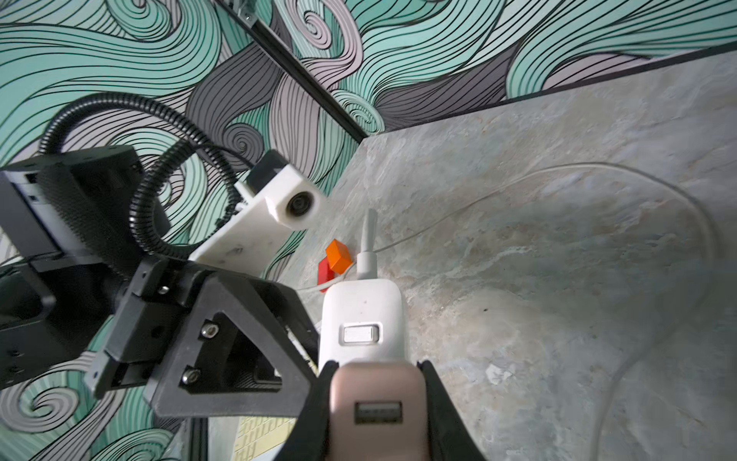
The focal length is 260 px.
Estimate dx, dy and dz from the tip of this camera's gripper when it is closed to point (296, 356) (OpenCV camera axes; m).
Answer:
(-0.036, 0.004, 0.022)

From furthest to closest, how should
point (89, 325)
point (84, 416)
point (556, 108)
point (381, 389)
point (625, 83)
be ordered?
point (84, 416) > point (556, 108) > point (625, 83) > point (89, 325) > point (381, 389)

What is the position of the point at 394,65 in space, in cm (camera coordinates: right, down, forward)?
(3.7, -28.6, 48.9)

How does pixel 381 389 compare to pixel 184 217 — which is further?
pixel 184 217

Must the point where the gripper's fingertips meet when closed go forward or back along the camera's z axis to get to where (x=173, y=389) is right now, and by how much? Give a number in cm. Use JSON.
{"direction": "forward", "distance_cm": 2.6}

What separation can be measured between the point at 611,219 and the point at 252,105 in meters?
0.708

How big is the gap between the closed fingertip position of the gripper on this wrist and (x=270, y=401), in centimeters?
5.5

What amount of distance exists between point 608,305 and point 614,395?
0.174ft

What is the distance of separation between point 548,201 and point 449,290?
0.124 m

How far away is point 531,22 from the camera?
0.312m

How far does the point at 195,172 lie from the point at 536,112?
0.661m

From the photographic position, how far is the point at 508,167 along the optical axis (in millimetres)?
296

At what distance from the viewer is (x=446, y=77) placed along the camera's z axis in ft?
1.437

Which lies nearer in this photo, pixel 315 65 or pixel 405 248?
pixel 405 248

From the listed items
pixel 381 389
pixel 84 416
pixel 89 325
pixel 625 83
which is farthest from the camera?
pixel 84 416

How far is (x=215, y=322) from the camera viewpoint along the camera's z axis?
0.128m

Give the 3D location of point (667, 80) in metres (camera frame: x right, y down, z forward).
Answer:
(0.251, -0.118, 0.221)

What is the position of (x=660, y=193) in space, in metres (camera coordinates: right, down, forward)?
(0.209, -0.024, 0.189)

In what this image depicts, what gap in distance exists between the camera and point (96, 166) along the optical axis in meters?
0.154

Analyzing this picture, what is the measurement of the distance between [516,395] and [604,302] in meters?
0.088

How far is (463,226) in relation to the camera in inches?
11.86

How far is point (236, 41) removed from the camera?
1.967ft

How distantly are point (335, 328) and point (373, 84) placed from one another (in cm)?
57.2

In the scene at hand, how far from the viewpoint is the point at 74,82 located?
1.578 ft

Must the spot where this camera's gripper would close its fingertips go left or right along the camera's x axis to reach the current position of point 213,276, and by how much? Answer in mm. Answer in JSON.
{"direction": "left", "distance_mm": 83}

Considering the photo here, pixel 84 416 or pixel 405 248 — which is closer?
pixel 405 248

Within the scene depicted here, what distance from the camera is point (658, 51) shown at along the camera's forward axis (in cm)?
26.5
